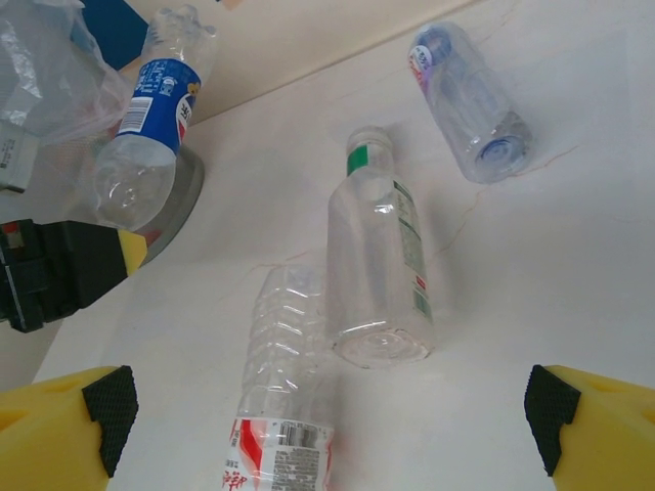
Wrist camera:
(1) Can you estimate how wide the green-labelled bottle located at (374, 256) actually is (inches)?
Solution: 2.6 inches
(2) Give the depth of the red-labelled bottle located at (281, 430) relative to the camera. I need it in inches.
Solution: 9.3 inches
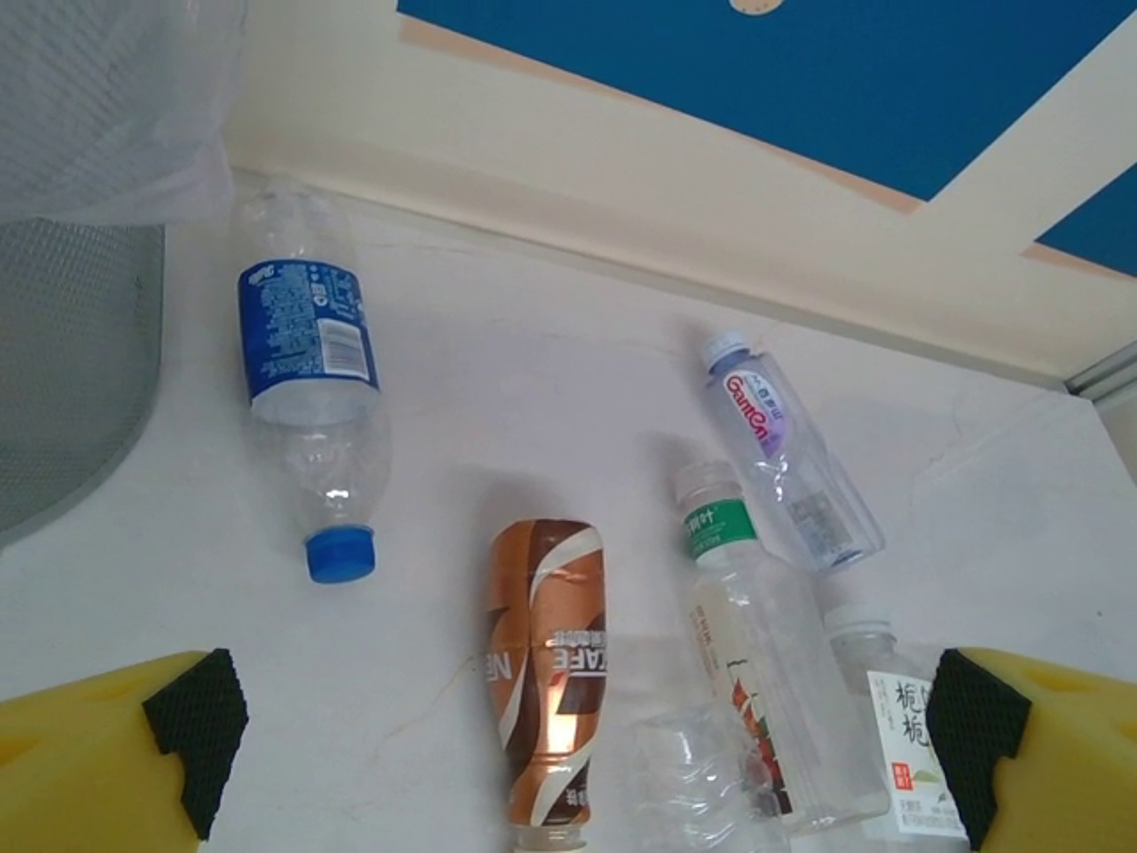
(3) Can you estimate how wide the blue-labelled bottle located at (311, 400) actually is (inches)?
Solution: 2.6 inches
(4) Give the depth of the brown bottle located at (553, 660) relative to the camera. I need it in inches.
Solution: 12.5 inches
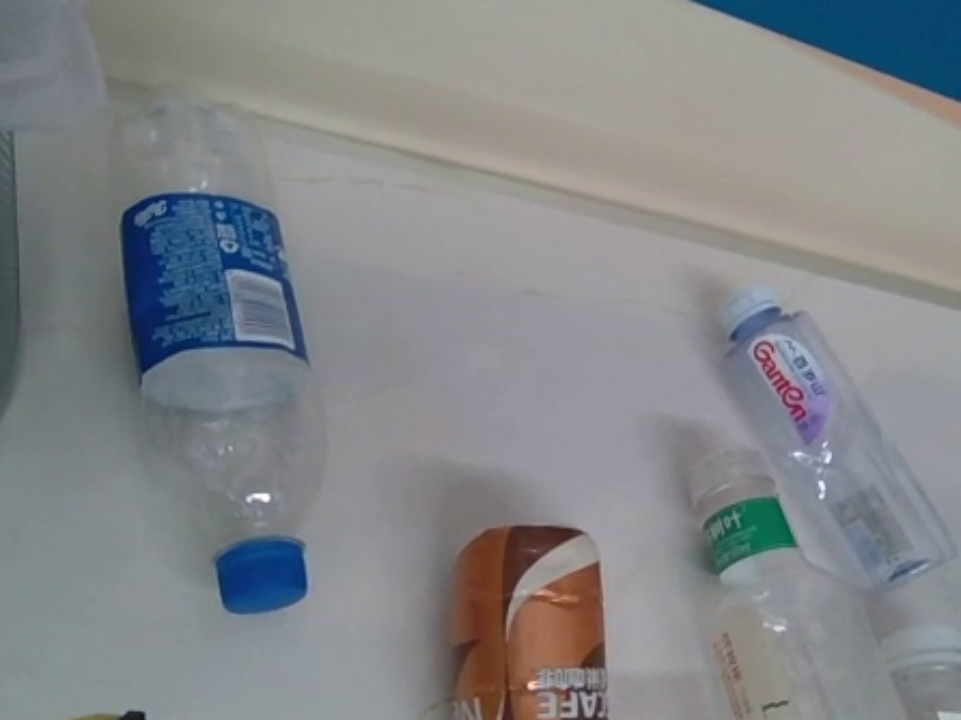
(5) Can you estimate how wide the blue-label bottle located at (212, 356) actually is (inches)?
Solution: 2.5 inches
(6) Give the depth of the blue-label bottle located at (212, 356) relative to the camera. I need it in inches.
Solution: 12.4 inches
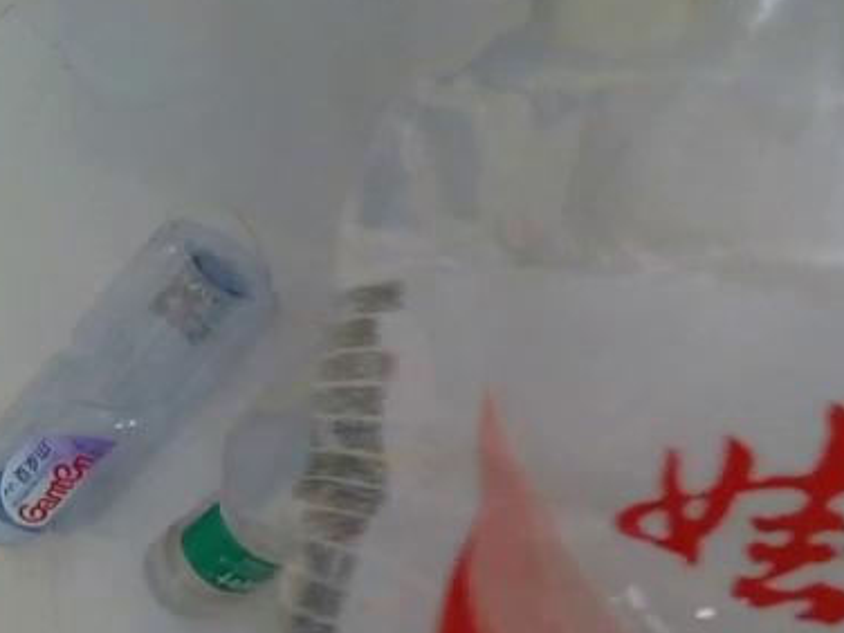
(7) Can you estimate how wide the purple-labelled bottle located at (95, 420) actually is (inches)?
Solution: 2.2 inches
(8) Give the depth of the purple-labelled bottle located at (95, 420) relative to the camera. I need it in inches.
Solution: 14.2 inches
